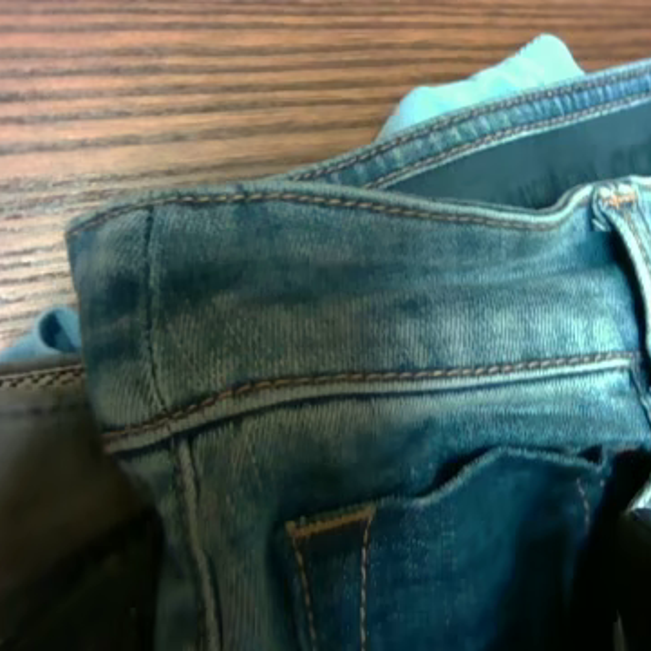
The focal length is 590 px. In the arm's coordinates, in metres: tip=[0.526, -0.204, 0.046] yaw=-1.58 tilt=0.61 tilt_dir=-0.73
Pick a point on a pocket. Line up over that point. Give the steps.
Pocket: pixel (438, 570)
Going straight down, the gripper lands at: (393, 538)
Error right in the picture: about 0.004 m
Error up in the picture: about -0.003 m
Picture right, in the arm's axes = (cos(yaw), sin(yaw)) = (cos(-1.58), sin(-1.58)) = (-0.009, -1.000)
Picture up, in the arm's axes = (-sin(yaw), cos(yaw)) = (1.000, -0.009)
Move = error right * picture right + error up * picture up = 0.004 * (-0.009, -1.000) + (-0.003) * (1.000, -0.009) = (-0.003, -0.004) m
Goal = tip + move = (0.526, -0.204) + (-0.003, -0.004) = (0.523, -0.208) m
Distance to move = sqrt((-0.003)^2 + (-0.004)^2) = 0.005 m
Lined up already (within 0.02 m)? 0.005 < 0.02, so yes
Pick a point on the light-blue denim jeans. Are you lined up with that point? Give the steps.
Light-blue denim jeans: pixel (630, 273)
Going straight down, the gripper lands at: (393, 538)
Error right in the picture: about 0.049 m
Error up in the picture: about 0.044 m
Picture right, in the arm's axes = (cos(yaw), sin(yaw)) = (cos(-1.58), sin(-1.58)) = (-0.009, -1.000)
Picture up, in the arm's axes = (-sin(yaw), cos(yaw)) = (1.000, -0.009)
Move = error right * picture right + error up * picture up = 0.049 * (-0.009, -1.000) + 0.044 * (1.000, -0.009) = (0.044, -0.049) m
Goal = tip + move = (0.526, -0.204) + (0.044, -0.049) = (0.570, -0.253) m
Distance to move = sqrt(0.044^2 + (-0.049)^2) = 0.066 m
Lined up (within 0.02 m)? 0.066 >= 0.02, so no
